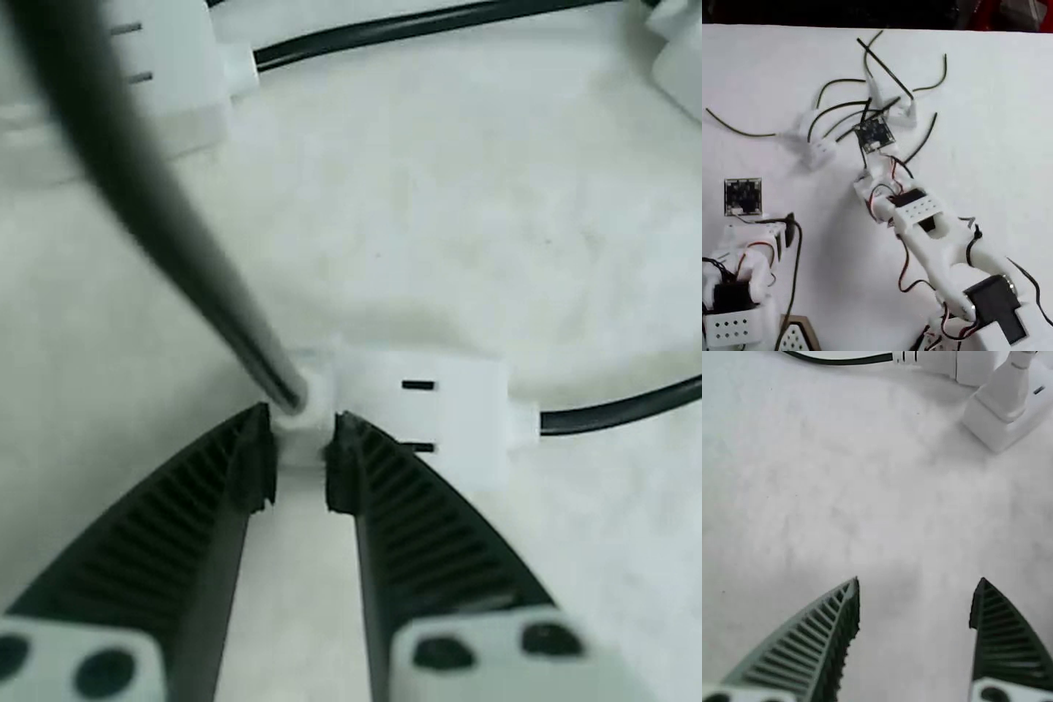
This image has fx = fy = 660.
> If I'm looking through this camera, how far away is point column 637, row 591 in cm? Return JSON.
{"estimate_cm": 13.2}
> If I'm looking through this camera, how far away is the white rectangular socket block at pixel column 429, row 405 in cm? Return JSON.
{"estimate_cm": 13.3}
> If I'm looking through this camera, how far away is point column 0, row 424 in cm? Return JSON.
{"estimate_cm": 13.2}
> If I'm looking through this camera, how far away is point column 148, row 354 in cm? Return JSON.
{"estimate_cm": 13.4}
> If I'm looking through this camera, how far away is point column 364, row 464 in cm? Return JSON.
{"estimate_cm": 11.7}
> If I'm looking through this camera, how far away is point column 565, row 272 in cm? Return JSON.
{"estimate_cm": 13.8}
> Measure how far point column 303, row 320 and point column 364, row 464 are from each other. I need it in cm. Return JSON.
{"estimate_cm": 3.5}
> Does point column 303, row 320 sit beyond the 23 centimeters mark from the camera? Return JSON.
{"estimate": false}
